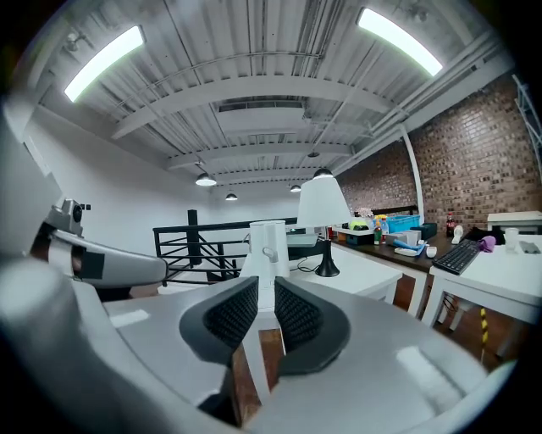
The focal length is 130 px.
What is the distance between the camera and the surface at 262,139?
2.90 m.
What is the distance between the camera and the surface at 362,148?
2.71 m.
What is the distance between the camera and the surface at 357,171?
3.24 m.
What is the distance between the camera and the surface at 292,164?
4.50 m.
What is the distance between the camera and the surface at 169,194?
3.05 m.
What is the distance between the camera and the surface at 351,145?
3.23 m.
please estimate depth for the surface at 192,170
3.99 m.
